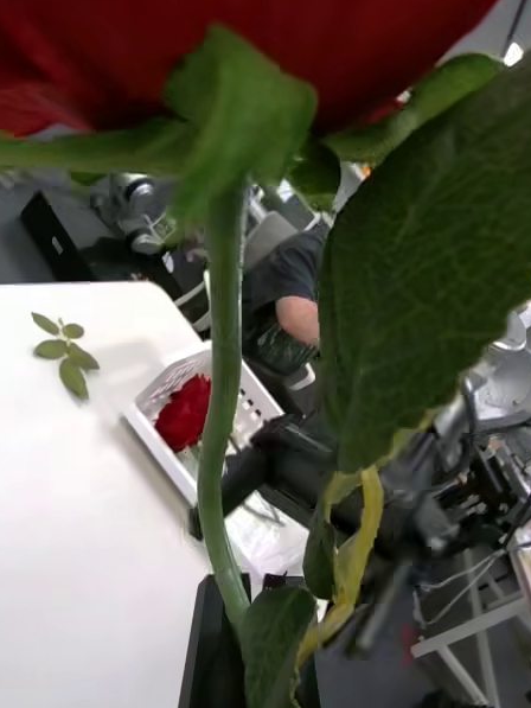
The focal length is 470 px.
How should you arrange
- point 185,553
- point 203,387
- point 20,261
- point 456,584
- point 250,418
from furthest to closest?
point 456,584 > point 20,261 > point 250,418 > point 203,387 > point 185,553

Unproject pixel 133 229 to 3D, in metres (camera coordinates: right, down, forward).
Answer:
(-0.635, -0.599, 2.224)

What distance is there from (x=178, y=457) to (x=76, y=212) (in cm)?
187.8

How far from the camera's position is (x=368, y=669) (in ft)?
6.933

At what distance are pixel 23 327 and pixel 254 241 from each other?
3.119ft

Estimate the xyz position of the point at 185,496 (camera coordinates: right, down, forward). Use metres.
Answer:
(-0.116, 0.206, 0.668)

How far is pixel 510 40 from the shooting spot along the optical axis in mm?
3685

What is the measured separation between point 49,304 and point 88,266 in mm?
1395

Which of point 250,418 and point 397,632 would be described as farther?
point 397,632

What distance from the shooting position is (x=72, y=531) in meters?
0.515

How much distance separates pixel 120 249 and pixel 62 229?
1.128 feet

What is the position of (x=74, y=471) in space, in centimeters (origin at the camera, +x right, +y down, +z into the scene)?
(-23.7, 14.5, 56.8)

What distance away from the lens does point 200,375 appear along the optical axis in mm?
835

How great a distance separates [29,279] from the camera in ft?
6.413

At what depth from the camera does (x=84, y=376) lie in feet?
2.255

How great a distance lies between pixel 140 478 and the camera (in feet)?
2.132

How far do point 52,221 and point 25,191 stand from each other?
44.3 cm

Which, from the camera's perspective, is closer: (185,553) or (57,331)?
(185,553)

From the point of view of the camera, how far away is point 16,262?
6.395 ft

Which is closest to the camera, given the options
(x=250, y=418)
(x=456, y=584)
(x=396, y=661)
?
(x=250, y=418)

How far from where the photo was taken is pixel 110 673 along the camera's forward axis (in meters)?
0.450

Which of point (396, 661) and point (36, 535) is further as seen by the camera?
point (396, 661)

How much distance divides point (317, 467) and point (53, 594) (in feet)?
1.170
